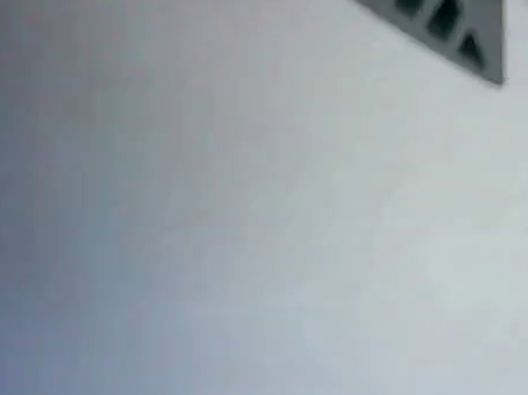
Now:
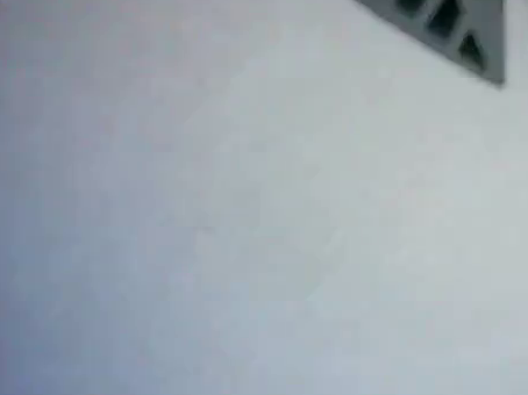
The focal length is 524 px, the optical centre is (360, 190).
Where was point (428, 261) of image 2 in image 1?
[363, 274]
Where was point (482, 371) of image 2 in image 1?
[408, 369]
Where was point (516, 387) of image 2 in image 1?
[438, 382]
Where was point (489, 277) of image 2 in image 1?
[415, 286]
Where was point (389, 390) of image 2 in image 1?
[327, 390]
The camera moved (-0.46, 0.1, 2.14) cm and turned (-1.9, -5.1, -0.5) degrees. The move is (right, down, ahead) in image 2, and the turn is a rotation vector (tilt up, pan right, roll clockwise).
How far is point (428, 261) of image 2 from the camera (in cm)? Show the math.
In image 1: (363, 274)
Lens distortion: small
Without the rotation = (363, 274) rotated by (1.9, 5.1, 0.5) degrees = (409, 257)
Disparity in x = 409 - 428 = -19 px
Pixels from centre = 409 - 360 = 49 px
Depth = (focal length * move right - pixels from centre * move ahead) / disparity = (524 * (-0.46) - 49 * 2.14) / (-19) = (-241.04 - 104.86) / (-19) = -345.9 / (-19) = 18.2 cm
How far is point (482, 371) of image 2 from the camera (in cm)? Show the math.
In image 1: (408, 369)
Lens distortion: small
Without the rotation = (408, 369) rotated by (1.9, 5.1, 0.5) degrees = (453, 352)
Disparity in x = 453 - 482 = -29 px
Pixels from centre = 453 - 360 = 93 px
Depth = (focal length * move right - pixels from centre * move ahead) / disparity = (524 * (-0.46) - 93 * 2.14) / (-29) = (-241.04 - 199.02) / (-29) = -440.06 / (-29) = 15.2 cm
